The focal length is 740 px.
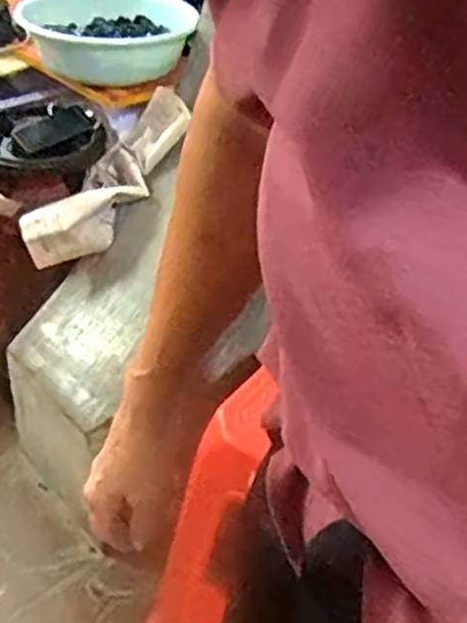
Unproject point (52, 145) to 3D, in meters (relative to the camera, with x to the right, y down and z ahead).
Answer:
(-0.293, -0.269, 1.191)

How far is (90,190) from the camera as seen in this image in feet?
3.938

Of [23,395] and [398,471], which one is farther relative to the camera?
[23,395]

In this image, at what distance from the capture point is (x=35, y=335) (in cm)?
124.4

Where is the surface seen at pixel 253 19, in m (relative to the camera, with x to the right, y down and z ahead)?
(0.006, -0.094, 0.237)

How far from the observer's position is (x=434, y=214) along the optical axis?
0.684 ft

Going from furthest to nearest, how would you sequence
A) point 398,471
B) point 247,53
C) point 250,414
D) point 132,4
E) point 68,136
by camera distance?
point 132,4 → point 68,136 → point 250,414 → point 398,471 → point 247,53

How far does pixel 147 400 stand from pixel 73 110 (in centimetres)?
81.8

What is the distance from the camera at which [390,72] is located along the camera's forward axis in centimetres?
20.7

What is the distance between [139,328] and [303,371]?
0.935 meters

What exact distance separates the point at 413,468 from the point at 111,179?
41.89 inches

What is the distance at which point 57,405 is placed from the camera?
1214mm

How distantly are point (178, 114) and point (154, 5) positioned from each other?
11.97 inches

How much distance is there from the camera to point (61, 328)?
1.233 m

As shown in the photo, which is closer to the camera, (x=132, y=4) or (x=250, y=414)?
(x=250, y=414)

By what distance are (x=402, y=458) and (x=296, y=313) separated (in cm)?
6.3

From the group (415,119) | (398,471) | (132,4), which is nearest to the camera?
(415,119)

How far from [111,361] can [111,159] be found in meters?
0.343

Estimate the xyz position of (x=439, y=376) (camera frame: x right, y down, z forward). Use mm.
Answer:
(60, 19, 218)

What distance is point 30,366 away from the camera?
4.040 feet

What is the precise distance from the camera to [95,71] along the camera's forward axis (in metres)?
1.177

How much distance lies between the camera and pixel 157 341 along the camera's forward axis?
50.0cm

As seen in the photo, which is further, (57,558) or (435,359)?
(57,558)
